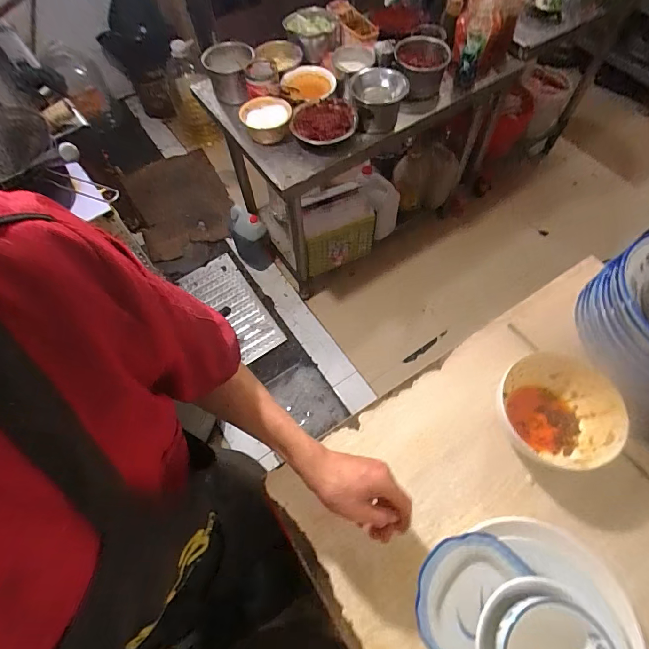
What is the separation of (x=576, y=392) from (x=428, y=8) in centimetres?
133.5

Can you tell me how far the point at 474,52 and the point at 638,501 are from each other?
132.3cm

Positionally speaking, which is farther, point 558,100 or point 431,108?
point 558,100

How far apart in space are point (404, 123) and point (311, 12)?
19.86 inches

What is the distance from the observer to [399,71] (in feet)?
3.798

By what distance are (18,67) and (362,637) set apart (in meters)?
1.781

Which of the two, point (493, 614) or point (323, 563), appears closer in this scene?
point (493, 614)

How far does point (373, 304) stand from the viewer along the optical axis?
1761mm

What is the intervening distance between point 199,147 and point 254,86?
1.142 meters

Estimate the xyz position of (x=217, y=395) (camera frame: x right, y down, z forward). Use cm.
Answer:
(-12.0, 8.0, 42.1)

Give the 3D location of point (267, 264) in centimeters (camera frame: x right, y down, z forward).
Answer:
(-26.7, -28.0, 175.8)

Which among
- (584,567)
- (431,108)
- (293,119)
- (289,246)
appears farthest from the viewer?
(289,246)

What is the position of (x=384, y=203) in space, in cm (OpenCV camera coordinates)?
(26.1, -52.1, 162.8)

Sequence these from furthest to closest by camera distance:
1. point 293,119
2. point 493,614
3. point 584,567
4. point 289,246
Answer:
point 289,246 > point 293,119 > point 584,567 > point 493,614

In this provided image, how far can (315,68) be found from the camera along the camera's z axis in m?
1.196

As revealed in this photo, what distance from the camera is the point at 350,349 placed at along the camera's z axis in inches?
69.66

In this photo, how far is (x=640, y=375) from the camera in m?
0.487

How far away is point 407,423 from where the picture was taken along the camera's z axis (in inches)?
21.87

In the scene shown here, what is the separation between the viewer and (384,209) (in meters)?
1.656

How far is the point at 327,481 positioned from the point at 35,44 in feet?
8.362

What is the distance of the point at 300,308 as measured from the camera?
1714 mm

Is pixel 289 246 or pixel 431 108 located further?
pixel 289 246

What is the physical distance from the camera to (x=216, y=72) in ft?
3.735
